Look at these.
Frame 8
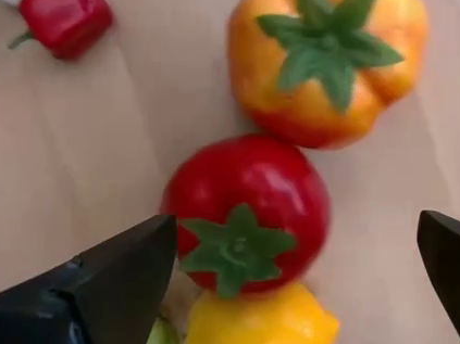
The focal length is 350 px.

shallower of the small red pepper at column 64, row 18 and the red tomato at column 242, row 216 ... red tomato
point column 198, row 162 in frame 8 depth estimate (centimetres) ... 14.2
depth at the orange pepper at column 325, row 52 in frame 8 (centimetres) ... 12.2
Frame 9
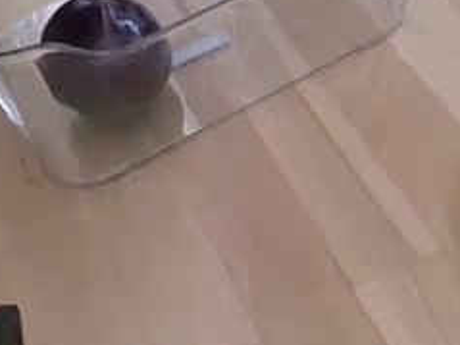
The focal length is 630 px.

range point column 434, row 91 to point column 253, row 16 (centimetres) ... 11.6
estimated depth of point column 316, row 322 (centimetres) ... 27.8
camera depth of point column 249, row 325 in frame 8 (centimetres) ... 15.3
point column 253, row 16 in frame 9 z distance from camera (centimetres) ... 30.1
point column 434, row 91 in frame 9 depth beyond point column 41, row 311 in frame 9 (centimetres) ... 6.3
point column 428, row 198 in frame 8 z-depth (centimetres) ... 18.3
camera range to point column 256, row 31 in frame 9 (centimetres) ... 31.2
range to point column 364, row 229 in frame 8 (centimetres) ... 18.7
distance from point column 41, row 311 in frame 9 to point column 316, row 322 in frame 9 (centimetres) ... 12.9
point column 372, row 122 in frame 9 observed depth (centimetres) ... 34.3
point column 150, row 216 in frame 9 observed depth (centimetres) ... 31.6
